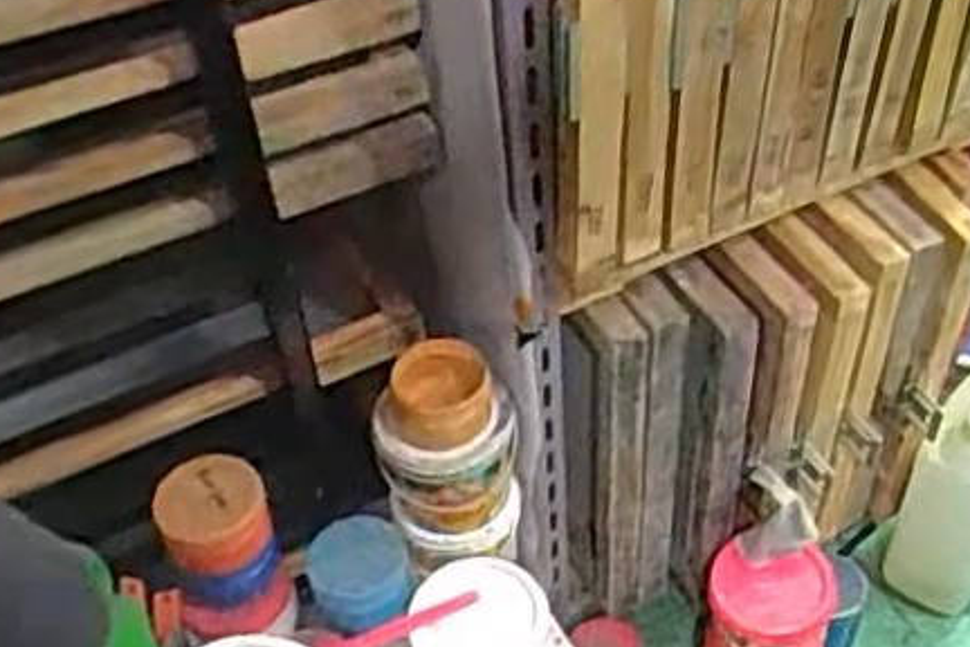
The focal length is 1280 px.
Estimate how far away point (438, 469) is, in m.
1.192
